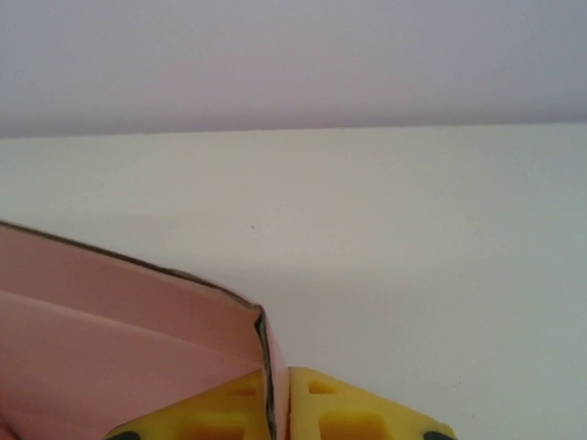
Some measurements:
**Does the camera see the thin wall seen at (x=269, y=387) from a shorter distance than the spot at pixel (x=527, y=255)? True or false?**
true

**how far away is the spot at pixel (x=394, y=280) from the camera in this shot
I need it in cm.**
Somewhere near 29.2 cm.

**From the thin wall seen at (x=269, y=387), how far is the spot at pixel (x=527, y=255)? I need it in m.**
About 0.298 m apart.

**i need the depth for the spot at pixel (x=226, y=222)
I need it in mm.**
It's roughly 344 mm from the lens.

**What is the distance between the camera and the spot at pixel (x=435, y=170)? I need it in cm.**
Roughly 40.3 cm from the viewpoint.

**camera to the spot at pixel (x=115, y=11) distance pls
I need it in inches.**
Approximately 16.8 in.

